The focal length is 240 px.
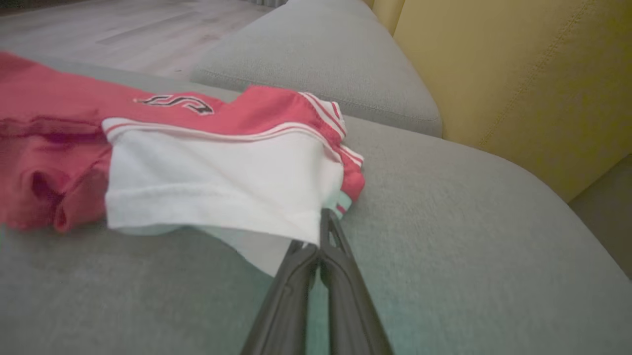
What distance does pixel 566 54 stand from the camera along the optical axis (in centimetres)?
33.5

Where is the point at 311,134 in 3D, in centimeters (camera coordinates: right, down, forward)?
(-0.3, -4.5, 17.3)

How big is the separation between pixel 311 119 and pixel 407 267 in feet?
0.458

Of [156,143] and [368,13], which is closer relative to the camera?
[156,143]

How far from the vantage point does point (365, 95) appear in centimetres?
47.6

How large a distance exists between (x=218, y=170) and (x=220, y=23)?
2.449 meters

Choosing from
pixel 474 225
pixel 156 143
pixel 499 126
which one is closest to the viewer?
pixel 156 143

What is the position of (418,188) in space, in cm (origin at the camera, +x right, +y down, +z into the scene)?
(9.9, -0.8, 23.3)

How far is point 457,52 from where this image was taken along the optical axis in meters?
0.560

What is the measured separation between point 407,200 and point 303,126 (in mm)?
112

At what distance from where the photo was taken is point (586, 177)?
46.4cm

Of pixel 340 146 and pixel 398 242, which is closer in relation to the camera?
pixel 398 242

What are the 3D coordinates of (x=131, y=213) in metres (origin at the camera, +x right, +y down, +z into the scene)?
(-0.080, 0.007, 0.103)

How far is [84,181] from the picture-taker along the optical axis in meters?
0.121

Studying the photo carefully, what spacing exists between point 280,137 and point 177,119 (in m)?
0.084

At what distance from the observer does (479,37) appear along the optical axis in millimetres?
489

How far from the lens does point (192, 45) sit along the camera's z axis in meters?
1.479

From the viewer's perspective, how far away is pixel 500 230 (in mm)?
218

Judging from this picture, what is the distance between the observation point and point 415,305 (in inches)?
5.81

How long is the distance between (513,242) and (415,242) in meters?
0.104

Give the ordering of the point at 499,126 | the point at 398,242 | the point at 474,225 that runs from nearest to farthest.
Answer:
1. the point at 398,242
2. the point at 474,225
3. the point at 499,126

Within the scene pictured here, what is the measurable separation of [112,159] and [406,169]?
0.777ft

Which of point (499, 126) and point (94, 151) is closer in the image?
point (94, 151)
